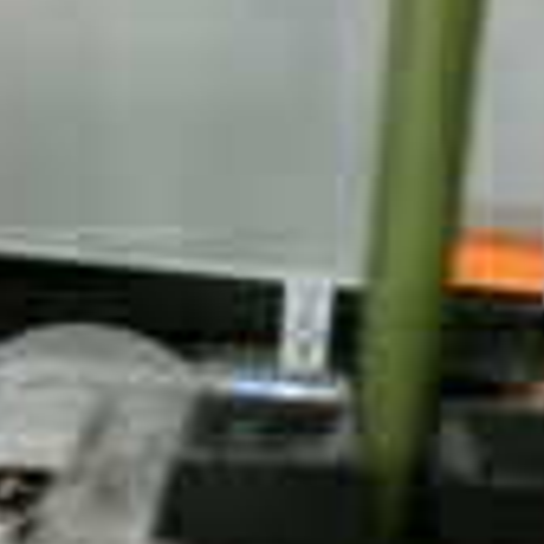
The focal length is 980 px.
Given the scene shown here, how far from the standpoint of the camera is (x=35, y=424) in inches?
16.81

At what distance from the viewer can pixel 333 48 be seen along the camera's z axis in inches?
12.47

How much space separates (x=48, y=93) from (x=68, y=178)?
0.028m

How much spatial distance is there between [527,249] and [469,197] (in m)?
0.027

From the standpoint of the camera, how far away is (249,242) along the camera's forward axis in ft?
1.138

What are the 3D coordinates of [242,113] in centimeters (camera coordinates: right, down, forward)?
(-0.9, -5.2, 32.9)

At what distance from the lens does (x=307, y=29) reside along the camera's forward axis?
1.036ft

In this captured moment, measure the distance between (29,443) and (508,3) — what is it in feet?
0.845

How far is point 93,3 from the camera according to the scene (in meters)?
0.321

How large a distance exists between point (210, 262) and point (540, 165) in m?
0.119

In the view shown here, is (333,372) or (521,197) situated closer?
(521,197)

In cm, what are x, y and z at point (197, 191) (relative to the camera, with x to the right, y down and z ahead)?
(-2.5, -2.8, 34.2)

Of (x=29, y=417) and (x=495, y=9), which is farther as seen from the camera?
(x=29, y=417)

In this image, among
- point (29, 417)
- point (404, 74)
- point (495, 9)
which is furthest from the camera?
point (29, 417)

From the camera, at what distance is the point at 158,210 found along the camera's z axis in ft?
1.135

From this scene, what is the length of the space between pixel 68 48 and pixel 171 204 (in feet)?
0.193

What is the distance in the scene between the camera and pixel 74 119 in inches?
13.25

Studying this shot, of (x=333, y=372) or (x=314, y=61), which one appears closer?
(x=314, y=61)

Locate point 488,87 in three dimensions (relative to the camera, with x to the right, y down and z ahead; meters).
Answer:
(0.070, -0.059, 0.317)

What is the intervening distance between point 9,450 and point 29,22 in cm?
18.0

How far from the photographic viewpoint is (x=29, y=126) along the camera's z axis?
34.0 cm

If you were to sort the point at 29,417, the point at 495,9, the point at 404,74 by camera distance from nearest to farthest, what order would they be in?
the point at 404,74
the point at 495,9
the point at 29,417

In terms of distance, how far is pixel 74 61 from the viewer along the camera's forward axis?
329 millimetres
